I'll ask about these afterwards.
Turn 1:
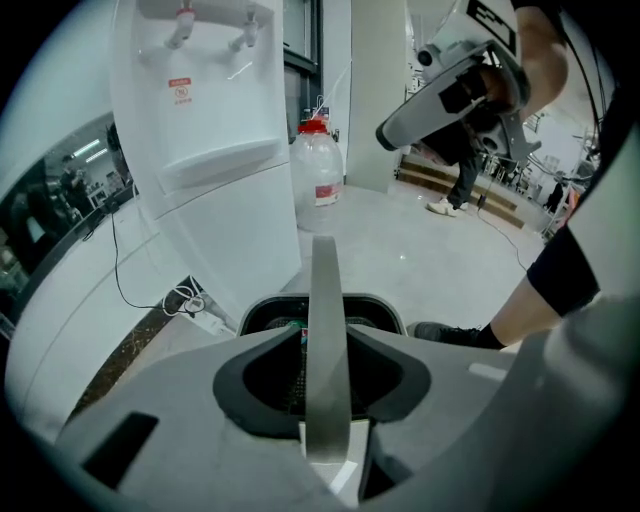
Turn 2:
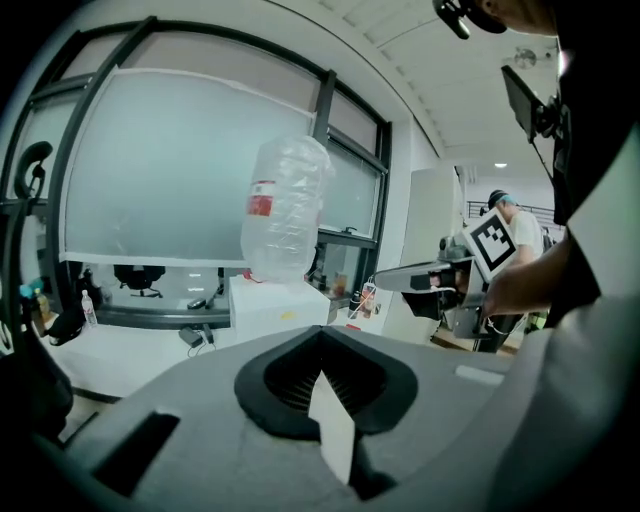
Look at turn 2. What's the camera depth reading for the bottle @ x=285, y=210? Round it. Estimated at 16in.
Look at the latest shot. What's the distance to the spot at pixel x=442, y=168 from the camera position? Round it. The depth is 41in.
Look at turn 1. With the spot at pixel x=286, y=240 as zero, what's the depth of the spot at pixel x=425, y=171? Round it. The gap is 46in.
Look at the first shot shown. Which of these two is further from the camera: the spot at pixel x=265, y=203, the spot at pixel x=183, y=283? the spot at pixel x=183, y=283
